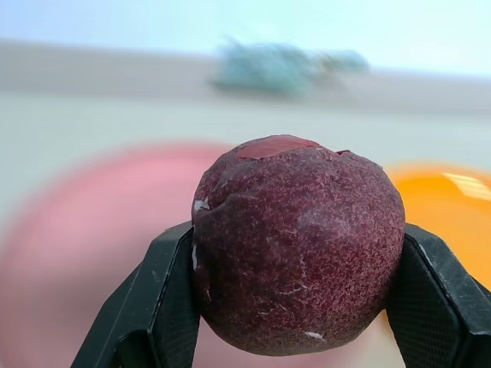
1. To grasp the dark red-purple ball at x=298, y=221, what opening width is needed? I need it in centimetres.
4.8 cm.
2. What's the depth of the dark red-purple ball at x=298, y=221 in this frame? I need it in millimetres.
69 mm.
